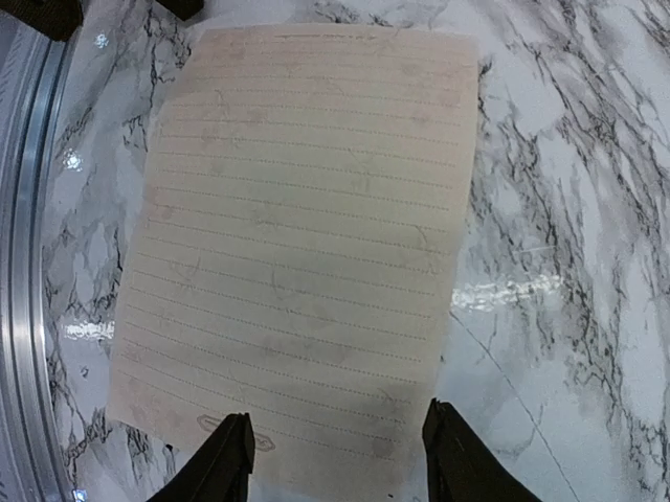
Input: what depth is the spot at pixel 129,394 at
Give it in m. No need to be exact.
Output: 0.14 metres
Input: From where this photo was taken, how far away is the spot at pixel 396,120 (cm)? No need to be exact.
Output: 14 centimetres
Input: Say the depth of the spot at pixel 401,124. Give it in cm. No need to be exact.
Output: 14 centimetres
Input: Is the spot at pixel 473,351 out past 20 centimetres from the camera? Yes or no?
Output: no
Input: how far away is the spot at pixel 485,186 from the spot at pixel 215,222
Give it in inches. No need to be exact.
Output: 4 inches
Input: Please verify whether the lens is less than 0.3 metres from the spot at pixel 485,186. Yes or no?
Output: yes
